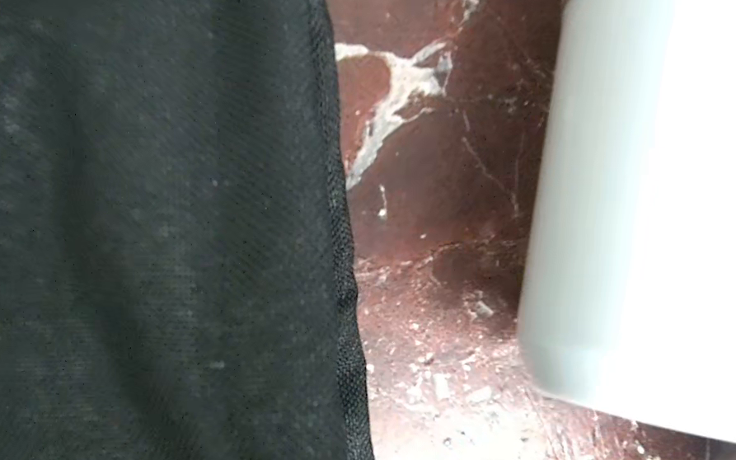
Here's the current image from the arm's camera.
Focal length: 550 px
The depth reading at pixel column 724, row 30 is 10.2 cm.
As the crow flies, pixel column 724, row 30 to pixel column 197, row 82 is 10.2 cm.
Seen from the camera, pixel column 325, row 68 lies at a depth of 14.2 cm.
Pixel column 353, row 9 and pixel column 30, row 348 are 11.1 cm apart.
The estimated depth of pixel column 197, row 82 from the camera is 13.4 cm.
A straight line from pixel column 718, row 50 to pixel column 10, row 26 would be 14.1 cm long.
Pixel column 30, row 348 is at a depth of 11.7 cm.
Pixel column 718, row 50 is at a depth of 10.2 cm.
